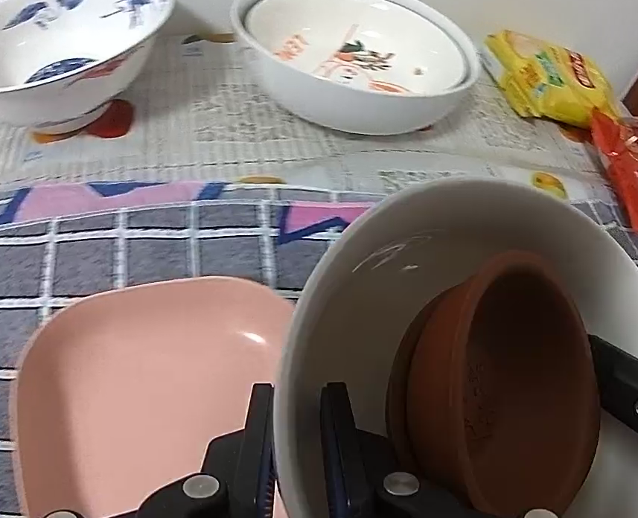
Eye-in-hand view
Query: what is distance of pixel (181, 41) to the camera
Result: 38.2cm
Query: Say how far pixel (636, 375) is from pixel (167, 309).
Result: 19.4cm
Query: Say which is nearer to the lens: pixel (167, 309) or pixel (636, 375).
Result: pixel (636, 375)
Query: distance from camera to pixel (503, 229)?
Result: 12.6cm
